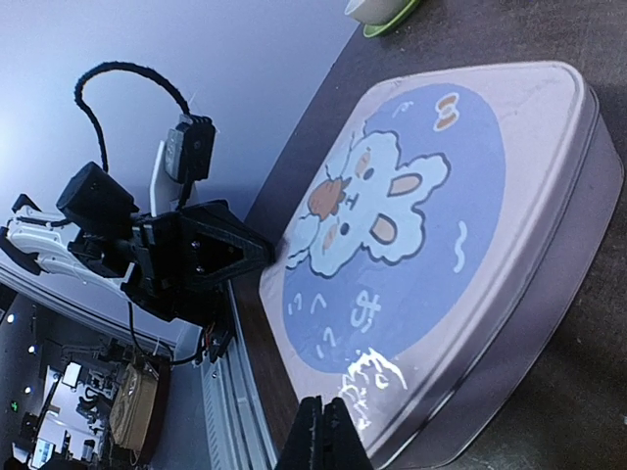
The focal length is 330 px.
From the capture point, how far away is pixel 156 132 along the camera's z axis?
1.935 ft

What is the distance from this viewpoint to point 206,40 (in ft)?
1.853

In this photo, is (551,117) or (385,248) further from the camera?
(385,248)

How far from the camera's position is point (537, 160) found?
0.088 metres

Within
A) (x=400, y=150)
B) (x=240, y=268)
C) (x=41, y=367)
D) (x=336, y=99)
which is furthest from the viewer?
(x=41, y=367)

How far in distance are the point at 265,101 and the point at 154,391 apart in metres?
0.660

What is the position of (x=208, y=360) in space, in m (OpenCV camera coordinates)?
(-0.167, 0.195, 0.463)

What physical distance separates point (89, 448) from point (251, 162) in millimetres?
3556

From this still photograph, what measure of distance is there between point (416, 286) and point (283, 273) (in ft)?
0.416

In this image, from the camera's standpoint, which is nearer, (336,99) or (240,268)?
(240,268)

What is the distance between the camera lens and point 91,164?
25.8 cm

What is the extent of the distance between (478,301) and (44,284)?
85.3 cm

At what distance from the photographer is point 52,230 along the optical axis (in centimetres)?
33.9

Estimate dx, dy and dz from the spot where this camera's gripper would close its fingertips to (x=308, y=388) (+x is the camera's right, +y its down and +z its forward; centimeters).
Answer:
(-0.6, 1.6, 4.8)

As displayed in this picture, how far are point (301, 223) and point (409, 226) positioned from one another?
11.4cm

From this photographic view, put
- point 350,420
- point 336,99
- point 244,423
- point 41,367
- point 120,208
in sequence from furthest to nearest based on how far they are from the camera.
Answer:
1. point 41,367
2. point 336,99
3. point 244,423
4. point 120,208
5. point 350,420

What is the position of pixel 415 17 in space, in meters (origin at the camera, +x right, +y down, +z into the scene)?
(0.132, -0.292, 0.371)

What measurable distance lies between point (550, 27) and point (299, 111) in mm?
551

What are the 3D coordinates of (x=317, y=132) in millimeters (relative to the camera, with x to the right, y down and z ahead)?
(0, -152, 490)

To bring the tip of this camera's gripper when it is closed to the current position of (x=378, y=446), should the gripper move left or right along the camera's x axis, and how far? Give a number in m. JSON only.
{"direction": "right", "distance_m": 0.019}

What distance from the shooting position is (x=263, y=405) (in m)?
0.286

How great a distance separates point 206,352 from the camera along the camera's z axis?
1.568 feet

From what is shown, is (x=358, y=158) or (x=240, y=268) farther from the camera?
(x=240, y=268)

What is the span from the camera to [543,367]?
10.9 centimetres

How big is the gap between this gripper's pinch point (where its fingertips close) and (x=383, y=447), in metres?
0.027

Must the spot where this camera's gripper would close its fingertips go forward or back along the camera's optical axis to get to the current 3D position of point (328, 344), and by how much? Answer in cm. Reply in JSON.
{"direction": "forward", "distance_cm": 4.9}

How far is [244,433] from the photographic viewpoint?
0.948ft
